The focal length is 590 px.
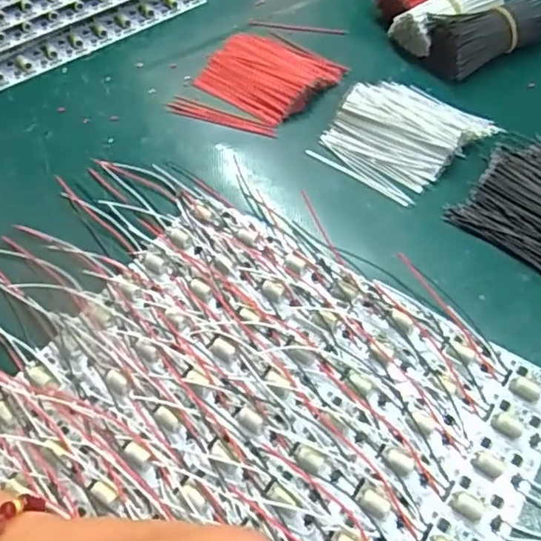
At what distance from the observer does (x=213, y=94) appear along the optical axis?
445 millimetres

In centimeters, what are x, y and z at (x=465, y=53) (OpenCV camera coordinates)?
(14.1, -15.7, 42.1)

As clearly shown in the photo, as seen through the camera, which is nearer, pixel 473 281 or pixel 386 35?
pixel 473 281

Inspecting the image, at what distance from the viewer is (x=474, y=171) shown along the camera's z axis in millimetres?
380

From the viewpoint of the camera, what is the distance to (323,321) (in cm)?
32.5

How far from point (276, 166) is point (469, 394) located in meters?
0.19

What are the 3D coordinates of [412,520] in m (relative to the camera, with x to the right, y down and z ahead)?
(0.064, 0.113, 0.268)

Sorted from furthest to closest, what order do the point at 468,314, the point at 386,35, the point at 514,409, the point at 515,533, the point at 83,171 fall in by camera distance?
the point at 386,35
the point at 83,171
the point at 468,314
the point at 514,409
the point at 515,533

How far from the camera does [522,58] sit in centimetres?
43.8

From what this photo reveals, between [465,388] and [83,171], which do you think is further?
[83,171]

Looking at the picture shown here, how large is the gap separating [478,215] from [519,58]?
0.16m

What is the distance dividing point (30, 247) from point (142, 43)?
0.22 m

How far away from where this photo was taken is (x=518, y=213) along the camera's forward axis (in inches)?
13.99

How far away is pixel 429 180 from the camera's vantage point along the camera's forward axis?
381 mm

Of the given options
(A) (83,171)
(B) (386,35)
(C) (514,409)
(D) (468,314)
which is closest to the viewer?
(C) (514,409)

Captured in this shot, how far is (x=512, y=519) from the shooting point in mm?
265

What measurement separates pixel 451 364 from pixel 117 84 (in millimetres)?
329

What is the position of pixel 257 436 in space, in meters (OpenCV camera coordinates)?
(-0.006, 0.082, 0.292)

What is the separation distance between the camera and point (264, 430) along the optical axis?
0.960ft

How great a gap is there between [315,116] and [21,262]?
22.3cm

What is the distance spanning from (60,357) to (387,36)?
0.34 m

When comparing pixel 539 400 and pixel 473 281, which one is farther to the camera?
pixel 473 281

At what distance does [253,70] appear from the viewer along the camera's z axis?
0.44m
